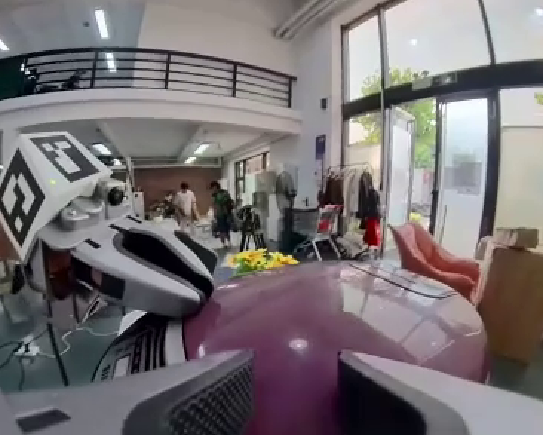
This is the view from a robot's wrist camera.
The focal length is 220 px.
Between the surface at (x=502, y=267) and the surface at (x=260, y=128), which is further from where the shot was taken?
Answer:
surface at (x=260, y=128)
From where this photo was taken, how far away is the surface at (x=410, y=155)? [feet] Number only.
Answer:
11.1
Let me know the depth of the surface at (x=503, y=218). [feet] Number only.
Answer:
6.0
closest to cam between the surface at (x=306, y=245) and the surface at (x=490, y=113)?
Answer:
surface at (x=490, y=113)
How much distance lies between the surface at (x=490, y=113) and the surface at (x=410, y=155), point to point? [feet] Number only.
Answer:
5.1
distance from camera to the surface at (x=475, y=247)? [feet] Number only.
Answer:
7.0
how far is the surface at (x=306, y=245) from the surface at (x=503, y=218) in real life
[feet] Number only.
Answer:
9.3
